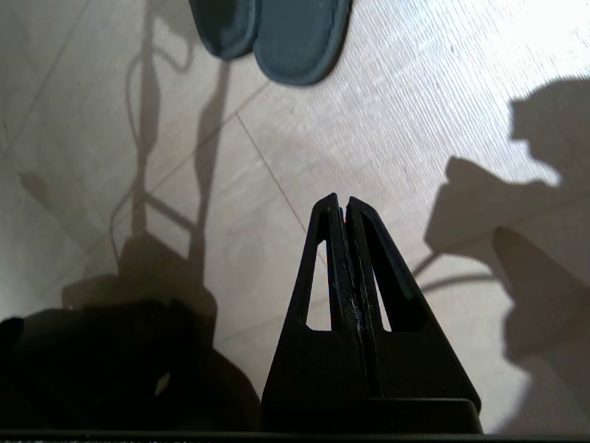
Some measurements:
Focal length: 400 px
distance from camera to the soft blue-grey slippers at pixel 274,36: 31 cm
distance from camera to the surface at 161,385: 46 cm
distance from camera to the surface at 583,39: 22 cm
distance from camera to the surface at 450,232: 30 cm
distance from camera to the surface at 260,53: 33 cm
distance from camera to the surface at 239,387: 50 cm
